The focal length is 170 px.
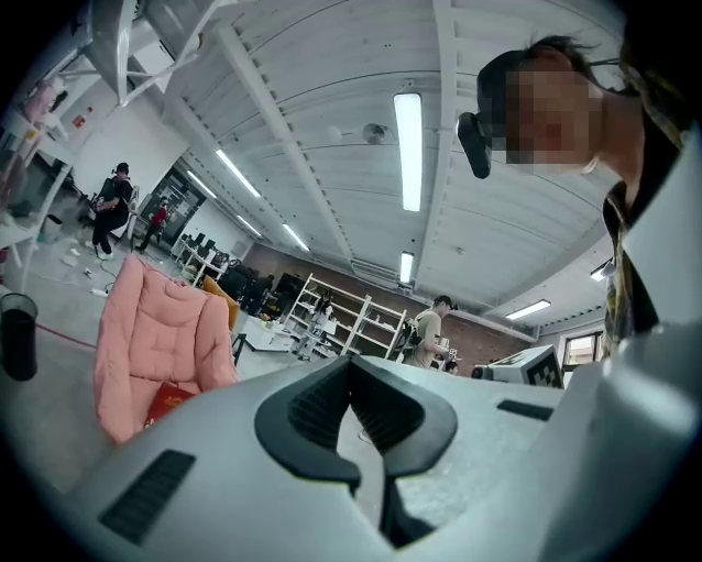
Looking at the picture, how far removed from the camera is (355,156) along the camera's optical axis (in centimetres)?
173.3

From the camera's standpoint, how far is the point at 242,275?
127.56 inches

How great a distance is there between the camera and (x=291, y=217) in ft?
12.877

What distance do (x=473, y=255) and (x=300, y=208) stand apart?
3.455m

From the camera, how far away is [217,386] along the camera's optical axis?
538 millimetres

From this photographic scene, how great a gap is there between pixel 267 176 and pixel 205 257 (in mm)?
2450

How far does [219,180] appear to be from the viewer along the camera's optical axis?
3376 mm

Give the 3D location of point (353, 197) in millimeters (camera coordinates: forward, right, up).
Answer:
(2441, 46, 1321)

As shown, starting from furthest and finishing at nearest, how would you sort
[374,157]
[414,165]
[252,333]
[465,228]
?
[252,333] → [465,228] → [374,157] → [414,165]

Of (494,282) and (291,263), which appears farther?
(291,263)

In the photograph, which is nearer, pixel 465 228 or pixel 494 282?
pixel 465 228

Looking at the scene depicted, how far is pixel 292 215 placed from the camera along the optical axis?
378.5 centimetres

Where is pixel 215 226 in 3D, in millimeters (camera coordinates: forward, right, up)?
(4120, -4206, 1692)

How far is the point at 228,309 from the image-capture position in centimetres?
88.3

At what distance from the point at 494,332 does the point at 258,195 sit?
21.633ft

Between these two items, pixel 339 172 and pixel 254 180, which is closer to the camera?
pixel 339 172

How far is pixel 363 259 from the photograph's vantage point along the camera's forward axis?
4.384 meters

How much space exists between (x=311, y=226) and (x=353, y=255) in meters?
1.359

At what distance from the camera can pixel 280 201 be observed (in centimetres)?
340.1

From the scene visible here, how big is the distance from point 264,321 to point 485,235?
139.63 inches

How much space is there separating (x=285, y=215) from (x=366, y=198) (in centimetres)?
252.5

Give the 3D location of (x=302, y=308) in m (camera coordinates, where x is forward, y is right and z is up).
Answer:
(4.496, -1.367, -0.774)

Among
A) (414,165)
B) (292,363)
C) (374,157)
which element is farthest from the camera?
(292,363)
